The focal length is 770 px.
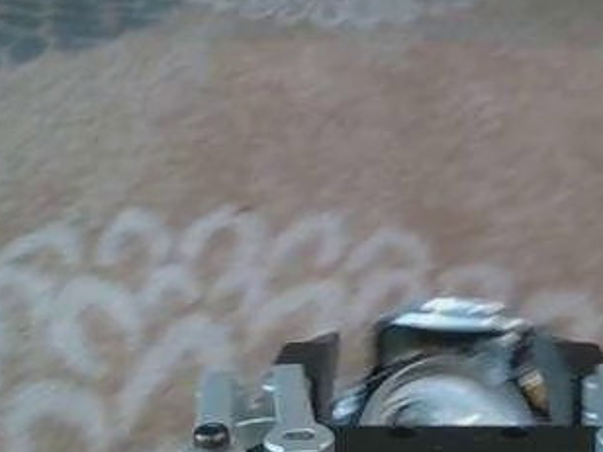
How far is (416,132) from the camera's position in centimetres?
47.7

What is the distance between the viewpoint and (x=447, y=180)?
427 mm

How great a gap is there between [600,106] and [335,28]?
0.768ft

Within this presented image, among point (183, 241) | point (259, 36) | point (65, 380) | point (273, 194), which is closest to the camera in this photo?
point (65, 380)

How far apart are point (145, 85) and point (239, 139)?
10.8 centimetres

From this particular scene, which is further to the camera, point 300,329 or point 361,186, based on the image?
point 361,186

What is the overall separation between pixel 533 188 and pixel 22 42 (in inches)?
16.28

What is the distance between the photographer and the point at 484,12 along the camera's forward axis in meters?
0.668

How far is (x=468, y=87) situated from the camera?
1.742 feet

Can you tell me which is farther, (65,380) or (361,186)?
(361,186)

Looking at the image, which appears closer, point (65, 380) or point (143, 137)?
point (65, 380)

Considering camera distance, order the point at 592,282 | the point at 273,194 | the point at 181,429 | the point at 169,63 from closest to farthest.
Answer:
the point at 181,429
the point at 592,282
the point at 273,194
the point at 169,63

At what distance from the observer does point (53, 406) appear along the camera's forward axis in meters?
0.300

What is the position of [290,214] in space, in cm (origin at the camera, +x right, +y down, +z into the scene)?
(-0.4, -0.6, 40.2)

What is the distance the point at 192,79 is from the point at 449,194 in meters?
0.223

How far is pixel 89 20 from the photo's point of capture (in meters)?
0.654

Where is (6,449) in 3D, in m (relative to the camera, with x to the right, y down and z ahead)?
(-0.100, 0.077, 0.284)

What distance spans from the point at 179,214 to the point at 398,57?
0.252m

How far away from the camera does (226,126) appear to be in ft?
1.595

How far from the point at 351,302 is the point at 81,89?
11.35 inches

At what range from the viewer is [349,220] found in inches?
15.64

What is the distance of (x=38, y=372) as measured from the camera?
31.4 cm

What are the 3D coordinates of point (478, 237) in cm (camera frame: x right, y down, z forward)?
(8.9, 0.6, 38.0)
